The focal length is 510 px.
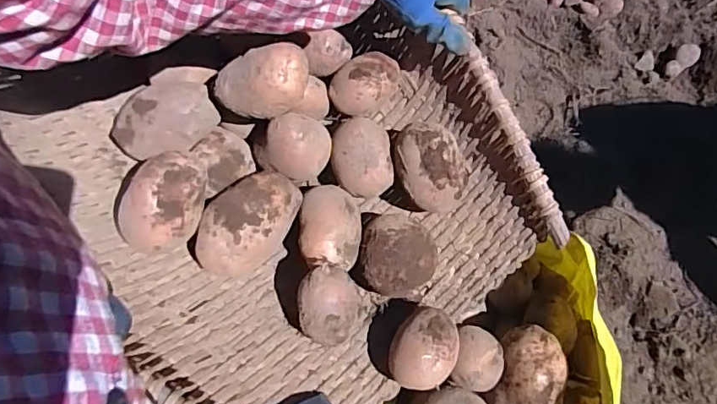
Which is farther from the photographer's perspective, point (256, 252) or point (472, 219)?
point (472, 219)

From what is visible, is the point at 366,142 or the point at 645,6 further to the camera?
the point at 645,6

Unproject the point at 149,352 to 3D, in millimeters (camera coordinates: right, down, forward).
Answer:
(-157, 114, 426)

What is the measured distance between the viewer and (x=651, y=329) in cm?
118.6

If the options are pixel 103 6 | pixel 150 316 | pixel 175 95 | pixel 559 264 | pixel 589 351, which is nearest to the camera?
pixel 103 6

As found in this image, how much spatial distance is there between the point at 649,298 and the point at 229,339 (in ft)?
3.647

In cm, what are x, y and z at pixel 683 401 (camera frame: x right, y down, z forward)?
(77.1, 47.3, 114.2)

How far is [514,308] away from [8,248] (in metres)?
0.558

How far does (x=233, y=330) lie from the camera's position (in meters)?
0.490

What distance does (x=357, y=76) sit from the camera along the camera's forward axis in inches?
20.94

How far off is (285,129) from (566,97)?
1.150 m

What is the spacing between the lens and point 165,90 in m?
0.516

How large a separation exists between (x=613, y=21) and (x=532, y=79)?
0.342 meters

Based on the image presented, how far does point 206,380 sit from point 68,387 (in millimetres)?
254

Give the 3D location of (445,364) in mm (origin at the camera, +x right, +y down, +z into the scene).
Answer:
(80, 146, 462)

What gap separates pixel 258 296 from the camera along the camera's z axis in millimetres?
524

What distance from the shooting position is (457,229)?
1.820 ft

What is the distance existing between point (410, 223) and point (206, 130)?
219 mm

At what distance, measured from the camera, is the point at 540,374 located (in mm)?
515

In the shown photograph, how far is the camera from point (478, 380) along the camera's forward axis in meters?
0.488

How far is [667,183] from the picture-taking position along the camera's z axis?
51.54 inches

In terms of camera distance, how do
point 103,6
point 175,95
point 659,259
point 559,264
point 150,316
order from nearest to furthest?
point 103,6 → point 150,316 → point 175,95 → point 559,264 → point 659,259

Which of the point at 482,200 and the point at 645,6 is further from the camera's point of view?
the point at 645,6
